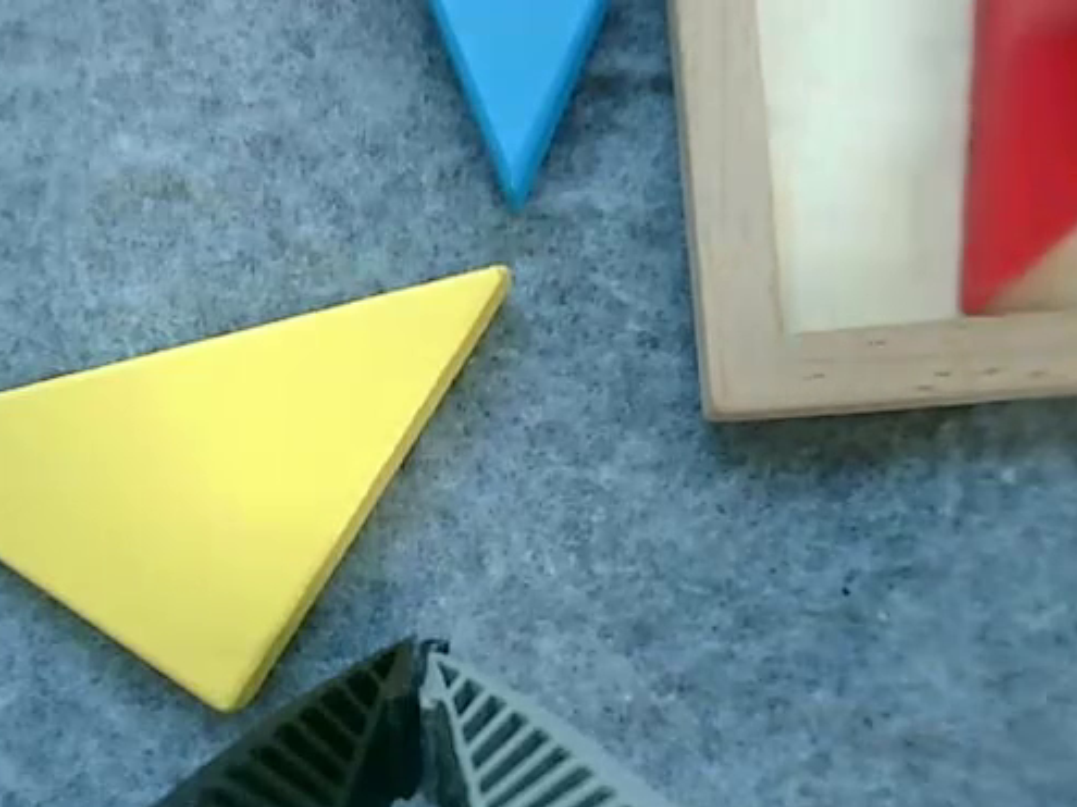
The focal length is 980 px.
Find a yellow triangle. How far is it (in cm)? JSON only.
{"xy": [196, 490], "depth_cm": 12.4}
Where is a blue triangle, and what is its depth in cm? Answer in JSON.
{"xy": [518, 53], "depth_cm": 12.3}
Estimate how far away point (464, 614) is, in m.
0.129
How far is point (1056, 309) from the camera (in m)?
0.115
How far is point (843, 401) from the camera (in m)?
0.117
